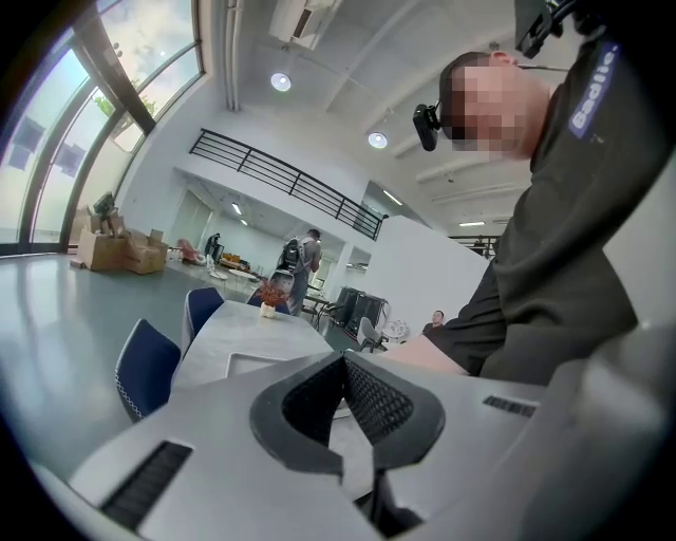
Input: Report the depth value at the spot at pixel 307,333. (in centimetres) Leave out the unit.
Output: 99.3
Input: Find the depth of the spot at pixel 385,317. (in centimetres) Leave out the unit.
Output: 365.3
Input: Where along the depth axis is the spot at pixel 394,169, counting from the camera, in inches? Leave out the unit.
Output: 197.8
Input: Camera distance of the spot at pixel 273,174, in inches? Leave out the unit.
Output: 146.7
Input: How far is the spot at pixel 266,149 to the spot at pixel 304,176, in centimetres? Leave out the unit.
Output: 133.2
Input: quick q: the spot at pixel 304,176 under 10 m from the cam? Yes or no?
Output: yes
